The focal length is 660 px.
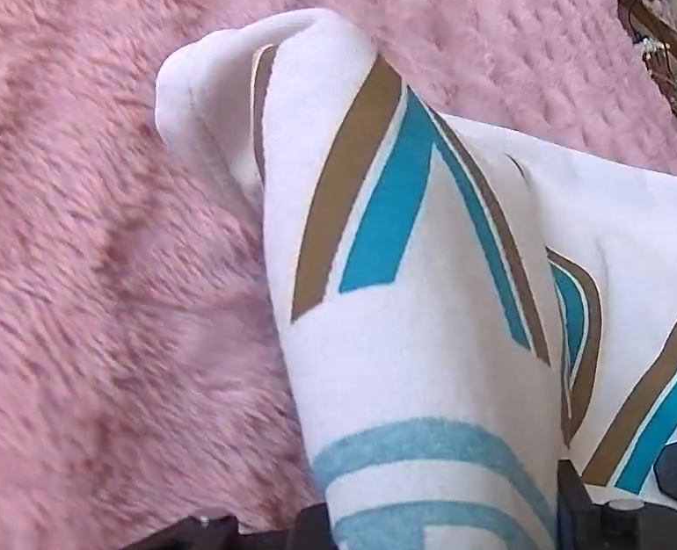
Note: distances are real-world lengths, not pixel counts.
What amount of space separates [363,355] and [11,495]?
123 mm

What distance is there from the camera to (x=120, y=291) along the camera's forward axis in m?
0.217

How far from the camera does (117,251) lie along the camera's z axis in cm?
22.3

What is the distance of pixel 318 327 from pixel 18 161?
162 millimetres

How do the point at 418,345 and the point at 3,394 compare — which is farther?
the point at 3,394

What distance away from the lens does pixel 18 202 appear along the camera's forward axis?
0.208m

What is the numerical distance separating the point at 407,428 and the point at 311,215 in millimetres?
43

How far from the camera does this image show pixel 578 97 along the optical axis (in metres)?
0.627

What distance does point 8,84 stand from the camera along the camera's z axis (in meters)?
0.225

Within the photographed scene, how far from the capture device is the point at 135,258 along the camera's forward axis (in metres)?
0.226

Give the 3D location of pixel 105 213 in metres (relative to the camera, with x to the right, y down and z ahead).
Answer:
(-0.085, -0.022, 0.228)

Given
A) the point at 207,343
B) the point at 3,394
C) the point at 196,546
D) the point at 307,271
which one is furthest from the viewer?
the point at 207,343

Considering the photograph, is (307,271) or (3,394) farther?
(3,394)

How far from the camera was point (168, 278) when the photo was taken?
0.760 ft

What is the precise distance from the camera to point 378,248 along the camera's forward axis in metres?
0.111

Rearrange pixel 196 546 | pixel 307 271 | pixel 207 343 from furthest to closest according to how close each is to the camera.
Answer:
1. pixel 207 343
2. pixel 307 271
3. pixel 196 546

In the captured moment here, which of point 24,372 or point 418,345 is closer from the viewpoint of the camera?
point 418,345

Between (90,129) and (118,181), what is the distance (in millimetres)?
25

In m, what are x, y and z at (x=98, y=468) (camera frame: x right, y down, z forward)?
(-0.074, 0.055, 0.182)

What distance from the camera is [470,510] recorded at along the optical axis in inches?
3.48

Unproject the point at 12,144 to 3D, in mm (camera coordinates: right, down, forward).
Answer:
(-121, -47, 215)

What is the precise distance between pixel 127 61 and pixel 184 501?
183mm

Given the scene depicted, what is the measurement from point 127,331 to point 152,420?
3.1cm
